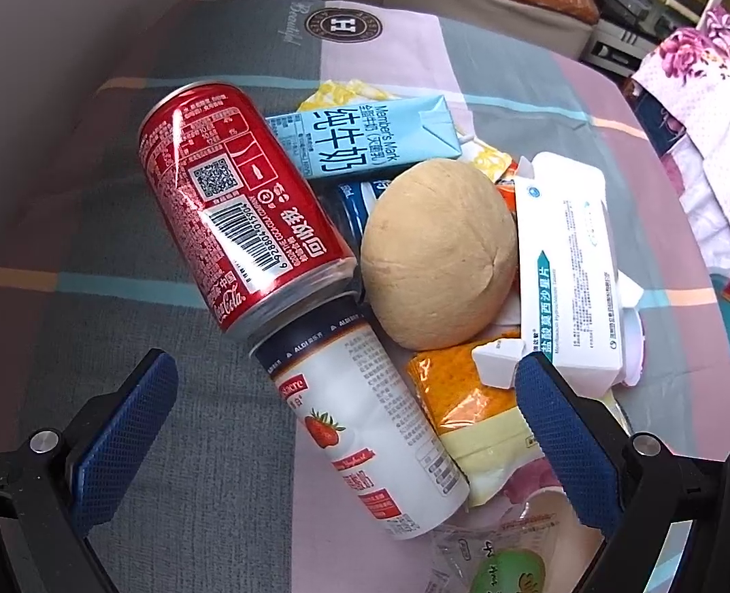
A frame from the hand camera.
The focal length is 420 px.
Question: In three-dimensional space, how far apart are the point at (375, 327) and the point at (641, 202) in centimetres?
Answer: 29.7 cm

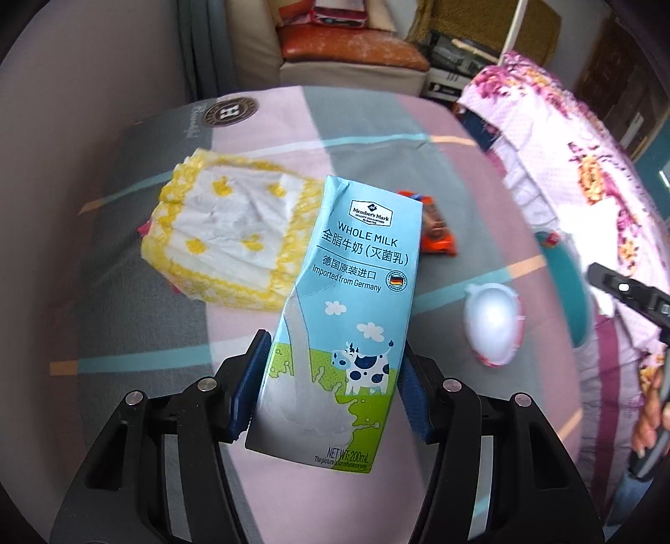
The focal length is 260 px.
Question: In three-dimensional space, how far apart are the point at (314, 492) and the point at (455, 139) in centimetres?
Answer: 45.2 cm

